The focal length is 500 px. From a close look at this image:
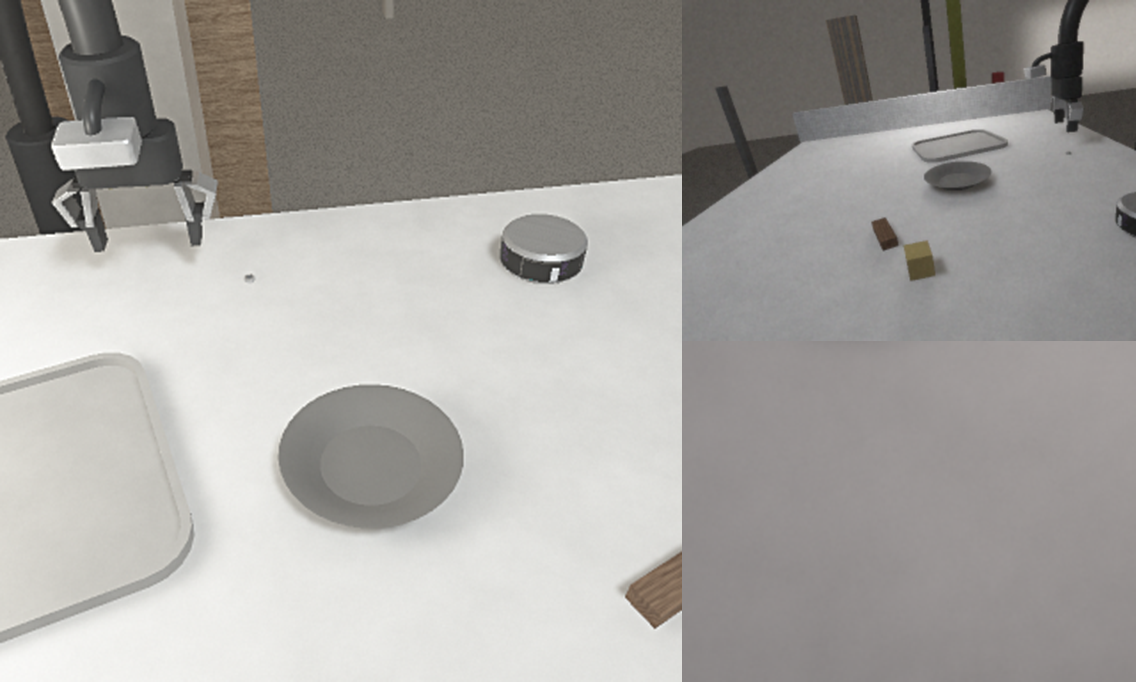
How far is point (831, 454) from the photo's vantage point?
16.7 cm

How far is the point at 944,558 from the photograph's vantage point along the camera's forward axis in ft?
0.562

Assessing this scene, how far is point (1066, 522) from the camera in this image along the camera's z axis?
0.581 ft

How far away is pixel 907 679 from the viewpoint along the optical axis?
0.553 ft

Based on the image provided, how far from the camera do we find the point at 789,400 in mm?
165
